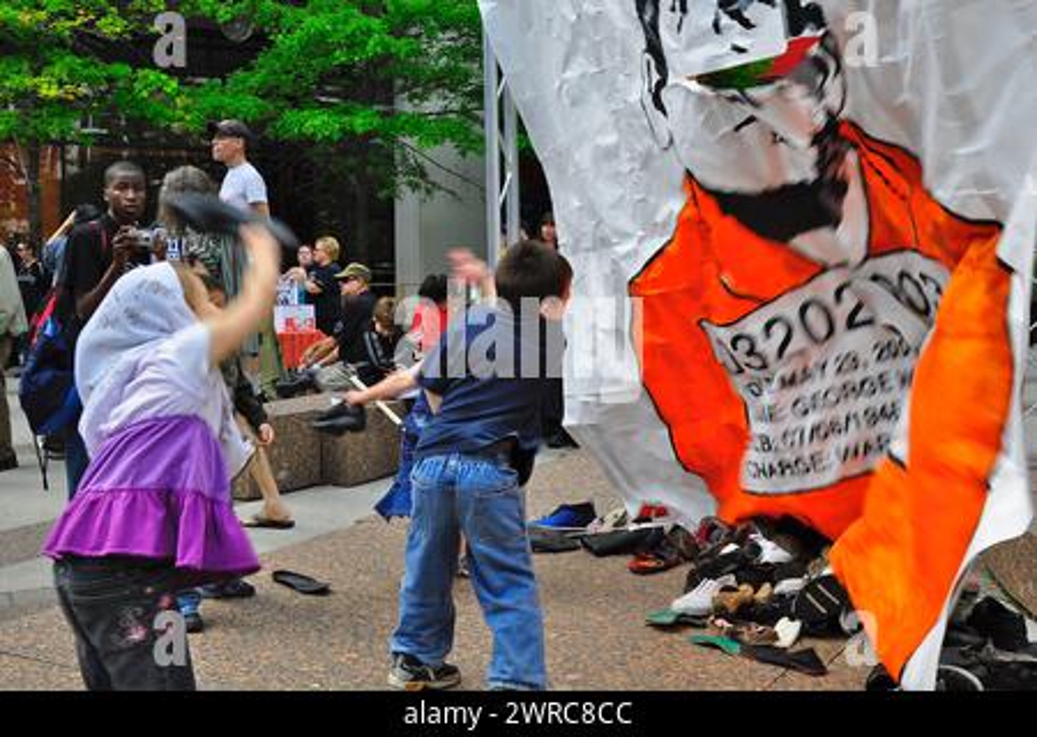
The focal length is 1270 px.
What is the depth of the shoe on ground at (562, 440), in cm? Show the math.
Opposite edges: (547, 444), (578, 444)
Physical size ≈ 23.4 cm
Apparent size = 578 - 547 = 31 px
Distance from the camera = focal length × physical size / apparent size = 1270 × 23.4 / 31 = 958.6 cm
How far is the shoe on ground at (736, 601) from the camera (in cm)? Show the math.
Opposite edges: (713, 600), (753, 599)
Physical size ≈ 15.0 cm
Apparent size = √((753 - 713)² + (600 - 599)²) = 40 px
Distance from the camera = focal length × physical size / apparent size = 1270 × 15.0 / 40 = 476.2 cm
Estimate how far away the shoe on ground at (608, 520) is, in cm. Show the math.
Opposite edges: (584, 531), (629, 520)
Physical size ≈ 23.0 cm
Apparent size = √((629 - 584)² + (531 - 520)²) = 46 px
Distance from the camera = focal length × physical size / apparent size = 1270 × 23.0 / 46 = 635.0 cm
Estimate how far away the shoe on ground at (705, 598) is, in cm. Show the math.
Opposite edges: (679, 614), (734, 576)
Physical size ≈ 25.9 cm
Apparent size = √((734 - 679)² + (614 - 576)²) = 67 px
Distance from the camera = focal length × physical size / apparent size = 1270 × 25.9 / 67 = 490.9 cm
